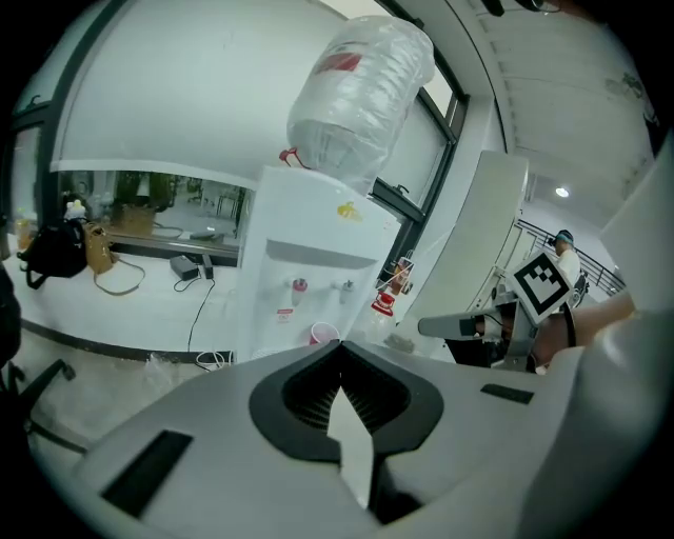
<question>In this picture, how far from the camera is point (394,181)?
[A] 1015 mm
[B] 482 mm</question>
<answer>[A] 1015 mm</answer>
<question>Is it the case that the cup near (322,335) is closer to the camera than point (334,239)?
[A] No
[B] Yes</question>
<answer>[A] No</answer>
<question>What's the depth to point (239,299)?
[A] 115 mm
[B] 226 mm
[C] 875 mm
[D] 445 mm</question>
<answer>[B] 226 mm</answer>
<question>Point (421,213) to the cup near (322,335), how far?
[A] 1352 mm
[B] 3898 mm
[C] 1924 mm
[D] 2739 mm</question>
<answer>[A] 1352 mm</answer>
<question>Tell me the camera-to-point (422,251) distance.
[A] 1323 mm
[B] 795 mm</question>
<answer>[A] 1323 mm</answer>
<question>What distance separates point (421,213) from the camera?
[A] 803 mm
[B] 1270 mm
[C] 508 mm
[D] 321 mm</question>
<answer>[B] 1270 mm</answer>
